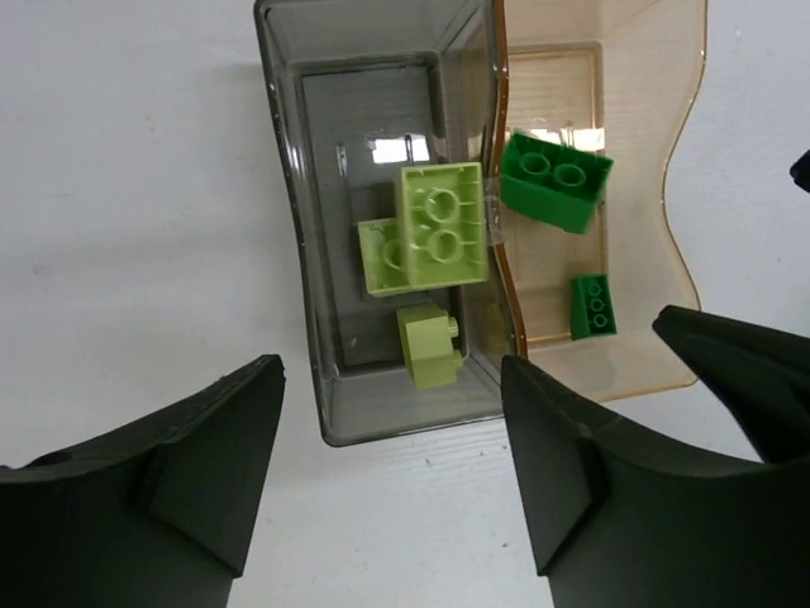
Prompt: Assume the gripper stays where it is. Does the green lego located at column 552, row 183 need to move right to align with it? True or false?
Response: False

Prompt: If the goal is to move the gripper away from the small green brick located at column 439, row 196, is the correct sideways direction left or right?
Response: Left

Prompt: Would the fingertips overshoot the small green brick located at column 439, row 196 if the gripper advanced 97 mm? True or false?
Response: True

